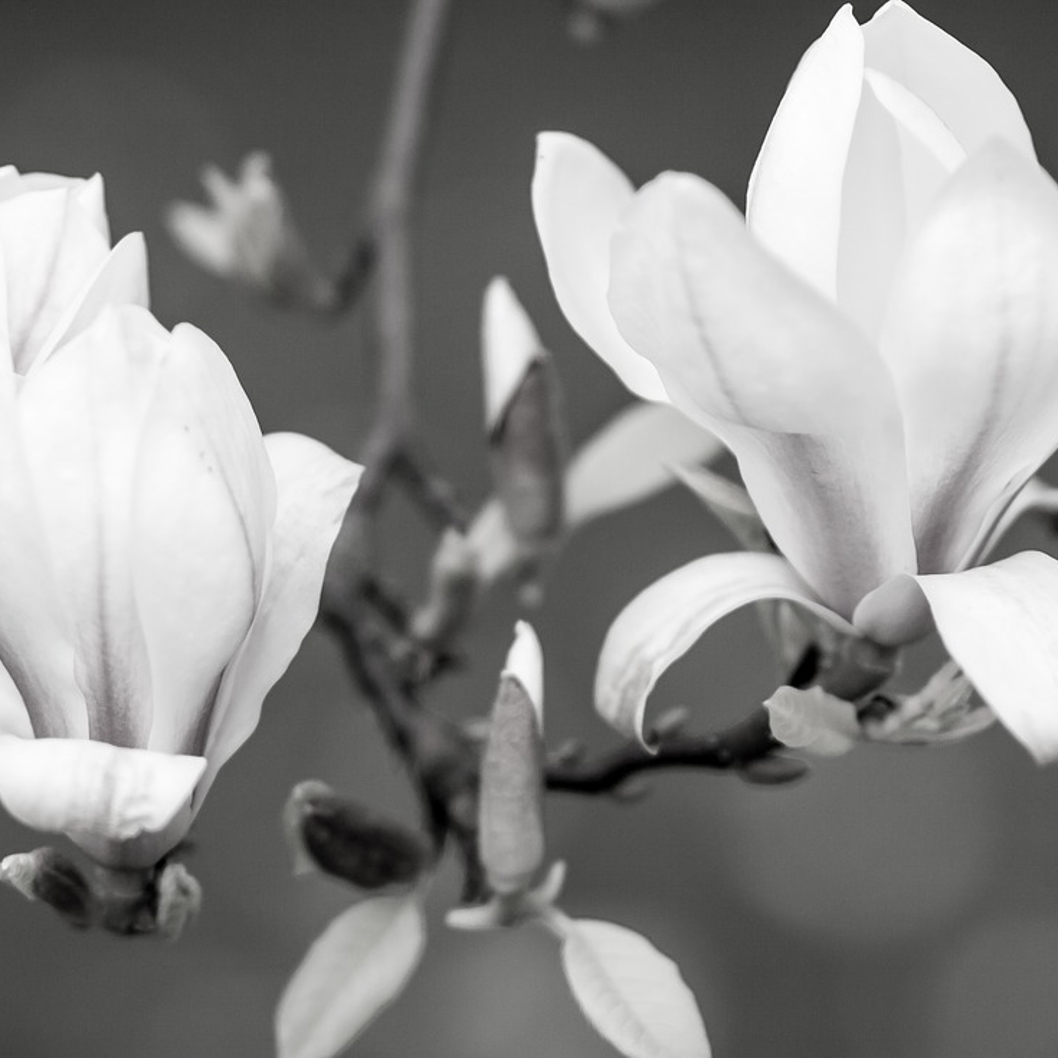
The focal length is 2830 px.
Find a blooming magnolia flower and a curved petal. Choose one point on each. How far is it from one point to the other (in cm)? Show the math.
Blooming magnolia flower: pixel (877, 364), depth ≈ 33.1 cm
Curved petal: pixel (770, 385), depth ≈ 33.0 cm
Offset across the image ≈ 1.3 cm
Depth offset = 33.1 − 33.0 = 0.1 cm
Distance = √(offset across the image² + depth offset²) = √(1.3² + 0.1²) = 1.3 cm
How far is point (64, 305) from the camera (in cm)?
35.9
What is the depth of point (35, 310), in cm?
36.2
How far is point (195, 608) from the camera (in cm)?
33.9
